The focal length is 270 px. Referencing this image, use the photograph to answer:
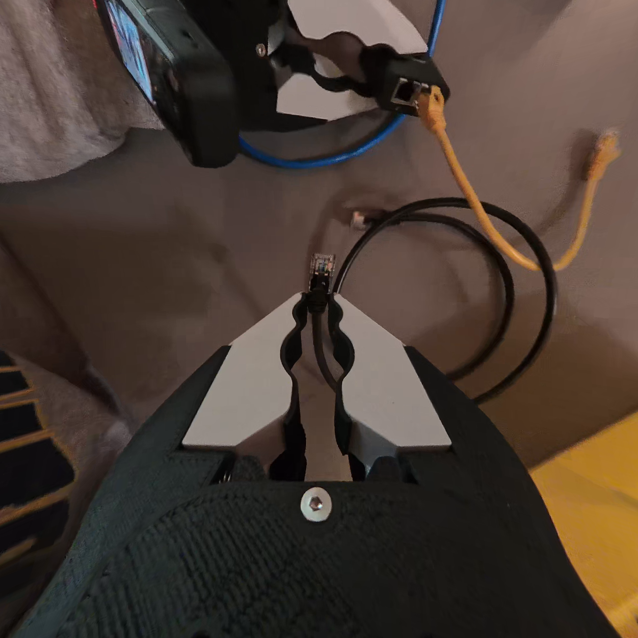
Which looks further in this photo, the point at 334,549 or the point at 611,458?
the point at 611,458

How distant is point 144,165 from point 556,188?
1.137 ft

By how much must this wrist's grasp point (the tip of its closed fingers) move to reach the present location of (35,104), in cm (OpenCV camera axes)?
(-19.3, -13.2, 2.9)

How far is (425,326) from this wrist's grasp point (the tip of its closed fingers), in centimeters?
11.3

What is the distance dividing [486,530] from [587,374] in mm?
258

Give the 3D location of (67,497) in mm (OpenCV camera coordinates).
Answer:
(-174, 124, 185)

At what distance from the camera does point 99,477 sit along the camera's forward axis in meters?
0.208

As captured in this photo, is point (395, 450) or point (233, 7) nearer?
point (395, 450)

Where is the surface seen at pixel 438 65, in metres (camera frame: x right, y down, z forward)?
(0.102, -0.216, 0.228)

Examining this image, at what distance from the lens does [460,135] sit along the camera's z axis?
227 mm

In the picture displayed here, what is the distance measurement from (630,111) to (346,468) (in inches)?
15.12

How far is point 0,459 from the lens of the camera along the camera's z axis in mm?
161

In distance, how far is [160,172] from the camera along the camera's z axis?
0.736 ft

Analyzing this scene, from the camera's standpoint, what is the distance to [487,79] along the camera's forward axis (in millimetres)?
228

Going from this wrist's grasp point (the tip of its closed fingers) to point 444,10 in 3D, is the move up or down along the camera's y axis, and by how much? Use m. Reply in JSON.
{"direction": "up", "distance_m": 0.250}

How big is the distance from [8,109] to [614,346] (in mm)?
480

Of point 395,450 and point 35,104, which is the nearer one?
point 395,450

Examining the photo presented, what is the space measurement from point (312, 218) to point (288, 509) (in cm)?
21.1

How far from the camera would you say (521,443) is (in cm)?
21.7

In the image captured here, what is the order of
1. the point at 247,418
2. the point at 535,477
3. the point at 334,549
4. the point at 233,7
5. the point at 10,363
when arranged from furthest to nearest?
the point at 535,477
the point at 10,363
the point at 233,7
the point at 247,418
the point at 334,549

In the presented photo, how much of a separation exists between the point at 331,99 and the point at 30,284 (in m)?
0.280

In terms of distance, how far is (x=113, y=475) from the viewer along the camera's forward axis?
5.9cm

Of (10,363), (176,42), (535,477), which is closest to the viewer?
(176,42)

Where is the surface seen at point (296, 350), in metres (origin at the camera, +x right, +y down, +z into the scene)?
(-0.009, 0.013, 0.108)

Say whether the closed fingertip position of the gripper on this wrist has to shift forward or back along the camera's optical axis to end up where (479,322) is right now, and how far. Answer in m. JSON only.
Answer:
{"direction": "forward", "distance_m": 0.068}

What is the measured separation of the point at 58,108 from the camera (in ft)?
0.607

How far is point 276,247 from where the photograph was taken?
223 millimetres
